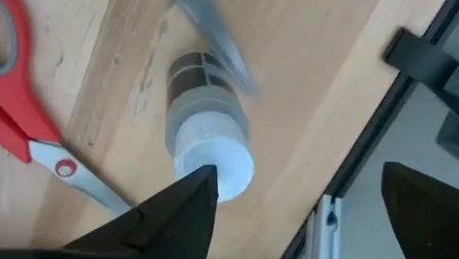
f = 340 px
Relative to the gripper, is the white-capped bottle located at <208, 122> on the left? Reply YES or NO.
YES

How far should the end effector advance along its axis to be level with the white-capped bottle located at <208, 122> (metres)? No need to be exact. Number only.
0.01

